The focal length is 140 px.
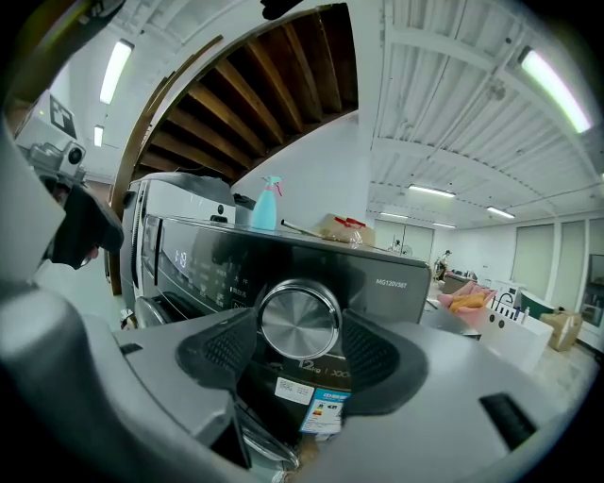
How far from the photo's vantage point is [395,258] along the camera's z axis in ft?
0.32

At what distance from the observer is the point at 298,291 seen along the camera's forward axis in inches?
3.73

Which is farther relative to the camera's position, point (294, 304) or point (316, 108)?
point (316, 108)

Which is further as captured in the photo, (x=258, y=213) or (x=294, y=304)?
(x=258, y=213)

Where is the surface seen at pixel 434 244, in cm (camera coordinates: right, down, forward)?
(586.6, 25.6, 492.9)

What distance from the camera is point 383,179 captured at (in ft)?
13.08

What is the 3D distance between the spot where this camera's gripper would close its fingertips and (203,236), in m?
0.11

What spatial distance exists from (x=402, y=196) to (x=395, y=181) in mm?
1019

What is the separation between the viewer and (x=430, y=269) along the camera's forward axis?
0.10m

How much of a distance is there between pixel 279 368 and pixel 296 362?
20mm

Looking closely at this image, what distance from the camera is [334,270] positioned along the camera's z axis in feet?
0.34

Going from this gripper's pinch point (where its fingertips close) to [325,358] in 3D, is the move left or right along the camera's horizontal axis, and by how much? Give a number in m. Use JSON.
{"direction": "right", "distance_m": 0.026}

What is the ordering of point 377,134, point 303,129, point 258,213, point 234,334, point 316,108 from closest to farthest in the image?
point 234,334 → point 258,213 → point 316,108 → point 303,129 → point 377,134

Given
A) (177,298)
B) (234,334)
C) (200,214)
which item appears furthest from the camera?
(200,214)

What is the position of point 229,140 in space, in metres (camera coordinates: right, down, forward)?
(-0.882, -1.202, 1.395)

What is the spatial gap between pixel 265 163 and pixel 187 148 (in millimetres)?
1030

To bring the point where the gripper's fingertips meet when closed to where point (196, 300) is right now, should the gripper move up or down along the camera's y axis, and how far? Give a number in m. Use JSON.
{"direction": "down", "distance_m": 0.024}

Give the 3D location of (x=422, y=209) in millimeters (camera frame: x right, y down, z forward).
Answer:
(5064, -1236, 4865)

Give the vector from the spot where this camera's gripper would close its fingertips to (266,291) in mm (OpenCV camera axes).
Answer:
(-22, -11, 2)

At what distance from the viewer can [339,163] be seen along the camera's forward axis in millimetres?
1704

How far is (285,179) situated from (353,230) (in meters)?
1.28

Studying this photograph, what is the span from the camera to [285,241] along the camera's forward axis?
110 mm

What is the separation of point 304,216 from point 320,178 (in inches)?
21.26

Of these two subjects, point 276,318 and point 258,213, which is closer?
point 276,318

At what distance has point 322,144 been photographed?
1.69 m

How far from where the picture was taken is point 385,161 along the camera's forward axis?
9.714 feet

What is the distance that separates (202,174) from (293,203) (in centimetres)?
123.1
